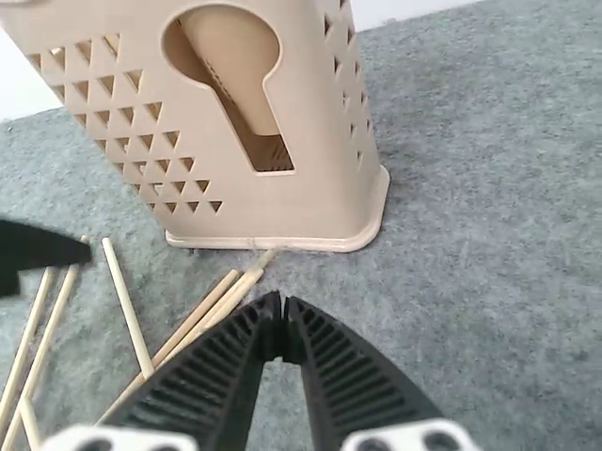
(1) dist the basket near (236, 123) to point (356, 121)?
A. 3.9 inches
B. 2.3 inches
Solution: B. 2.3 inches
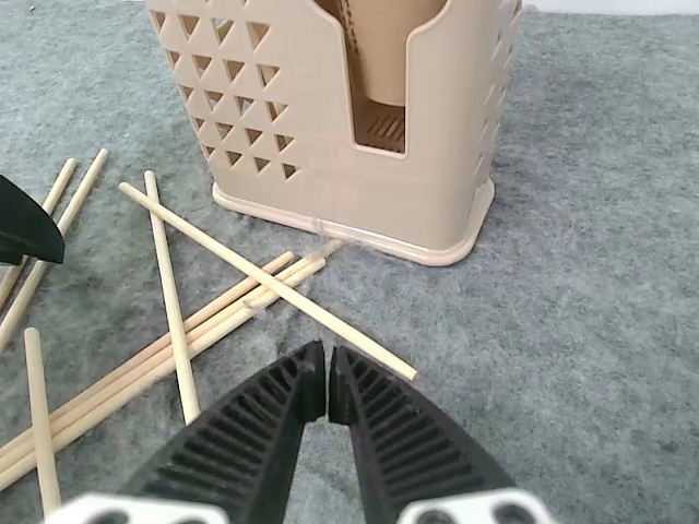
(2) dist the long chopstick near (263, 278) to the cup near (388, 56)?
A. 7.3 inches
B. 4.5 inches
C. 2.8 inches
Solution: B. 4.5 inches
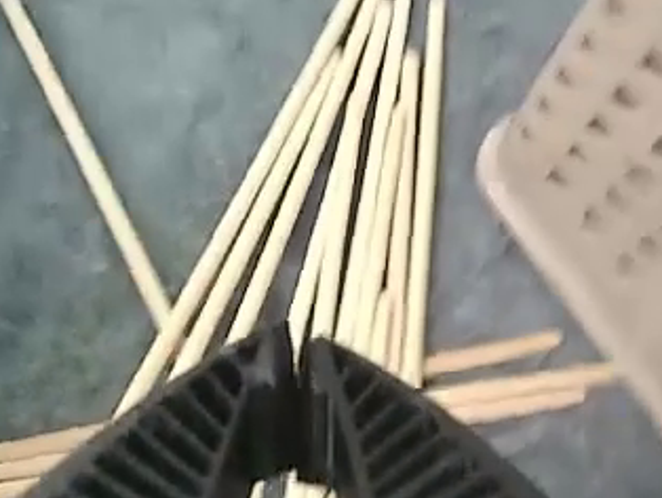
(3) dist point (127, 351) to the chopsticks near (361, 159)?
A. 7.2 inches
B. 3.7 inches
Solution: B. 3.7 inches
